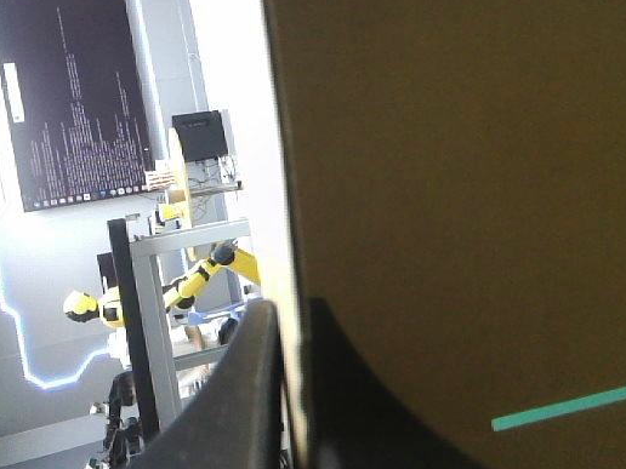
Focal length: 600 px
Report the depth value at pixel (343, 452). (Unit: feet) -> approx. 0.2 feet
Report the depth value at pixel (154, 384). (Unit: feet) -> approx. 6.8 feet
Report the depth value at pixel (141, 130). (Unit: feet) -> approx. 17.6 feet
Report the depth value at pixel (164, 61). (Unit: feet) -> approx. 17.5 feet
